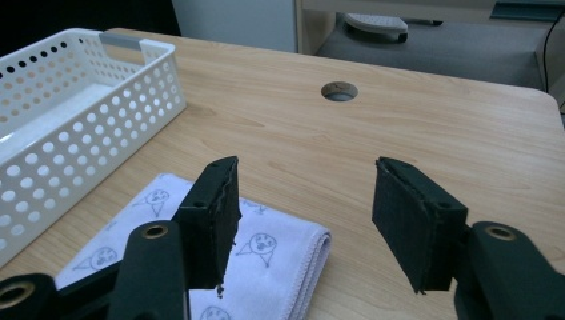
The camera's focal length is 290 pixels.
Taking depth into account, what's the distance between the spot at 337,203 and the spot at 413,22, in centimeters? about 202.4 centimeters
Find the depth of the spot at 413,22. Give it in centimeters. about 186.5 centimeters
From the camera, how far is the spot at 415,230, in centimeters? about 7.7 centimeters
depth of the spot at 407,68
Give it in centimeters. about 149.0 centimeters
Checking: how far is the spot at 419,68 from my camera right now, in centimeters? about 148.2 centimeters
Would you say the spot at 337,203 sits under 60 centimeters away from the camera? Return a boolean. true
